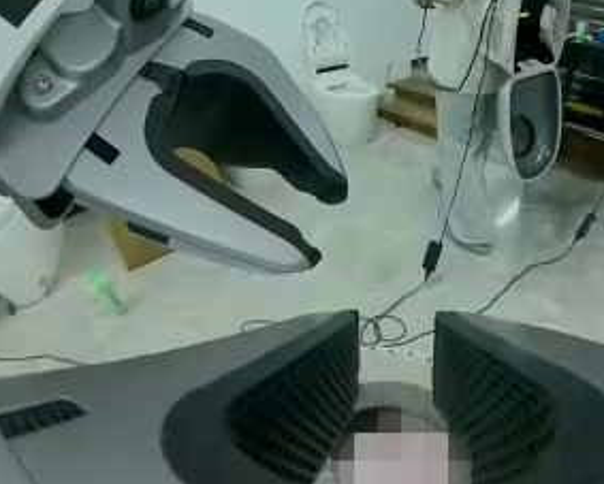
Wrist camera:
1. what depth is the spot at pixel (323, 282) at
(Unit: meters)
1.37
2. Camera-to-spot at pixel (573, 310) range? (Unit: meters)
0.98
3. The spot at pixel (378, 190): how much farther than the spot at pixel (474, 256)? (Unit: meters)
0.48
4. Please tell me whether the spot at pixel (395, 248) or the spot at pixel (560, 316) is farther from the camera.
spot at pixel (395, 248)
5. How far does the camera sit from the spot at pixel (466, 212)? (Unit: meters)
1.25
